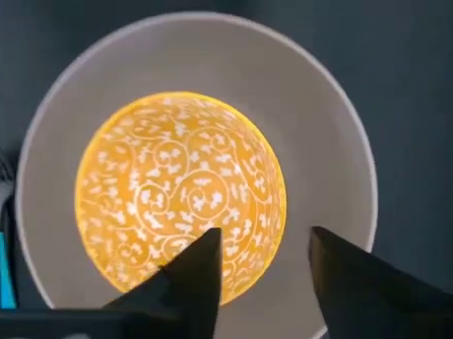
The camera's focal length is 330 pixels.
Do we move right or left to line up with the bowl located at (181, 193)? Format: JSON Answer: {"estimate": "left"}
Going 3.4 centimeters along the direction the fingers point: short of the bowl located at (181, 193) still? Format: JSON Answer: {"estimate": true}
